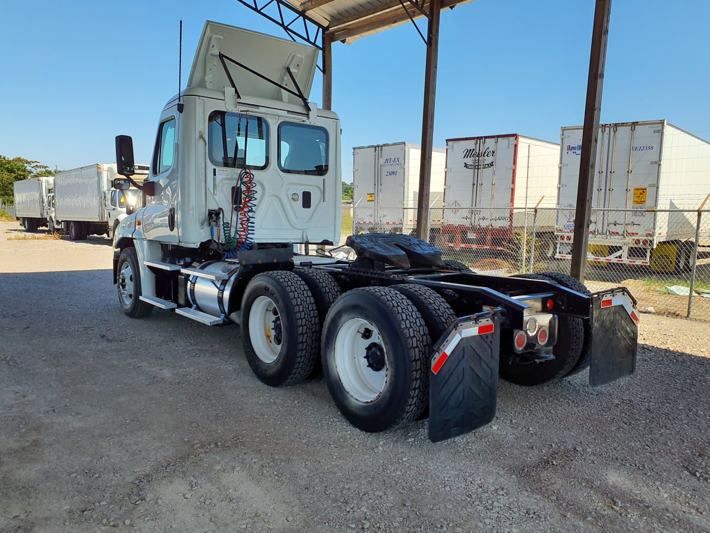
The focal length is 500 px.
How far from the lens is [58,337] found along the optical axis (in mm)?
6148

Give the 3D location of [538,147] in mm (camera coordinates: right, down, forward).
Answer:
(5549, -3583, 15188)

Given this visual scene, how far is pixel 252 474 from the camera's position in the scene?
3043 millimetres

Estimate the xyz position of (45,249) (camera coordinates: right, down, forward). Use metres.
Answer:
(-11.71, -0.66, 19.05)

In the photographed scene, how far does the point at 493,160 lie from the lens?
1498cm

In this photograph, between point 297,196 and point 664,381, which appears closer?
point 664,381

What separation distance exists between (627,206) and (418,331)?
1083cm

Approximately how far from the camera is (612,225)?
492 inches

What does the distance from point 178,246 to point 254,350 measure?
2.38 m

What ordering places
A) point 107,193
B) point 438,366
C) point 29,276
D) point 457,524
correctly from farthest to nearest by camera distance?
point 107,193
point 29,276
point 438,366
point 457,524

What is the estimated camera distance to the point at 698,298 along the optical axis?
362 inches

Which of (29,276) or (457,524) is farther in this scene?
(29,276)

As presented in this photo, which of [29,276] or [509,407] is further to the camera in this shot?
[29,276]

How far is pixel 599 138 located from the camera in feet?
40.5

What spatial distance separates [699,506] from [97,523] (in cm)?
320

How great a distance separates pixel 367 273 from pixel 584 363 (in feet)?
6.60

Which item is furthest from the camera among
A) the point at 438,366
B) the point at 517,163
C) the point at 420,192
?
the point at 517,163

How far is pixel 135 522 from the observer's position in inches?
101

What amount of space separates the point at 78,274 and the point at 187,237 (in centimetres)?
776

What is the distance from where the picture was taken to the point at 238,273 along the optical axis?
17.2 ft

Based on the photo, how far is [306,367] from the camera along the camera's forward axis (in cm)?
435

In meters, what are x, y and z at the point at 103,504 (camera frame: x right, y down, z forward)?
(-1.35, 1.28, 2.71)

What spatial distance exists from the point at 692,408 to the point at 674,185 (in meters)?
10.1
